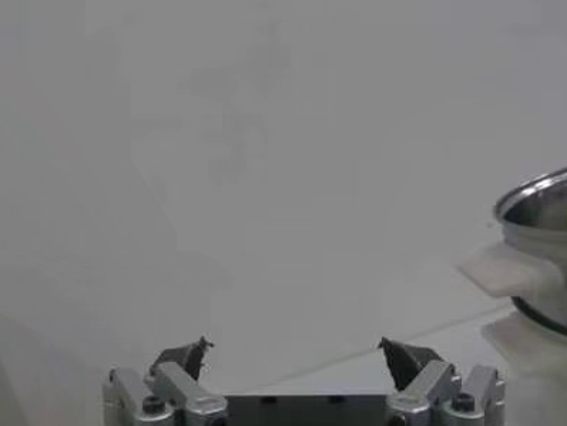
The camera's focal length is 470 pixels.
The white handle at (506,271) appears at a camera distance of 32.4 centimetres.
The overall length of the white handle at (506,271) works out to 6.5 centimetres.
